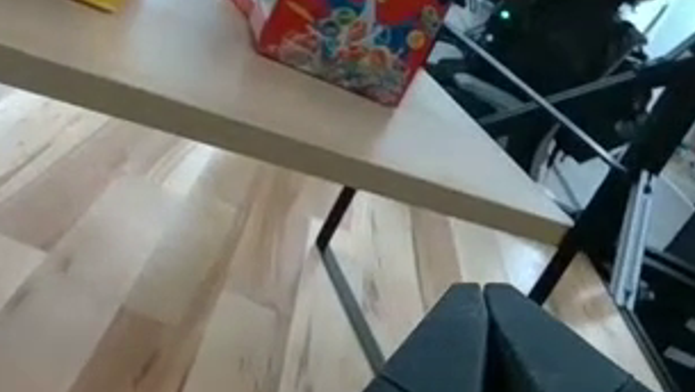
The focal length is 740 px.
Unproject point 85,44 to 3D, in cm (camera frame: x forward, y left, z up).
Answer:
(24.9, 8.5, 5.0)

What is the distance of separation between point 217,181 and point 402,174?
30.2 centimetres

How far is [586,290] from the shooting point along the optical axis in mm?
714

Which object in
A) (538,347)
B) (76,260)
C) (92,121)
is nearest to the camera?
(538,347)

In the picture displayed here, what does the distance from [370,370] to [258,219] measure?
6.08 inches

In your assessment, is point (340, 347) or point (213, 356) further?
point (340, 347)

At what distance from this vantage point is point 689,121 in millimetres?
730

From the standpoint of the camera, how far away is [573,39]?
6.165ft

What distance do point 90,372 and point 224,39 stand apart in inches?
6.27

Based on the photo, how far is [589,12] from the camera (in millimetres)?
1860

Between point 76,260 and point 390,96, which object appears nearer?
point 390,96

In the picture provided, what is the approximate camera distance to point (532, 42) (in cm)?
187.7

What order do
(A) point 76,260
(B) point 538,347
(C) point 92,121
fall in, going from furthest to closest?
(C) point 92,121
(A) point 76,260
(B) point 538,347

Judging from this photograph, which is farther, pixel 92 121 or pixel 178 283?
pixel 92 121

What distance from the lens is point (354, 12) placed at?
0.33 meters

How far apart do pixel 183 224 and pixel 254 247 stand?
48 mm

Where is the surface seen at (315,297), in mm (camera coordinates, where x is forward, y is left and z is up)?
(480, 19, -65)

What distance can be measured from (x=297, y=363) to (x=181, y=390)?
7.7 centimetres

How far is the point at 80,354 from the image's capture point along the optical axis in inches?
13.61

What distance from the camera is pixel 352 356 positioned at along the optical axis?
442 millimetres

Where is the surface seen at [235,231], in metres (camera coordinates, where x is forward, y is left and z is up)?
(0.509, 0.074, -0.024)

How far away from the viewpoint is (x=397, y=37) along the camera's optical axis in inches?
13.20

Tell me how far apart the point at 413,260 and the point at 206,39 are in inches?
12.66
